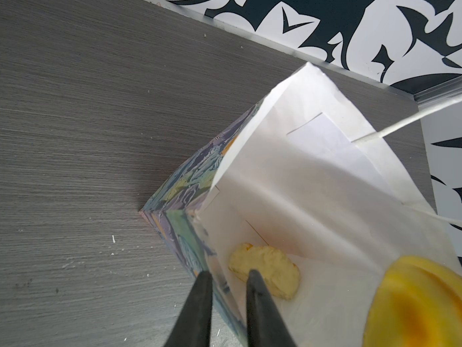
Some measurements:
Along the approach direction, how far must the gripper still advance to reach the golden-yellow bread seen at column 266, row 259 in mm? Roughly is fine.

approximately 119 mm

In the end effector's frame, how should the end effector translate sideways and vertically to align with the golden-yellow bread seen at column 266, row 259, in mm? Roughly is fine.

52 mm to the right, 123 mm down

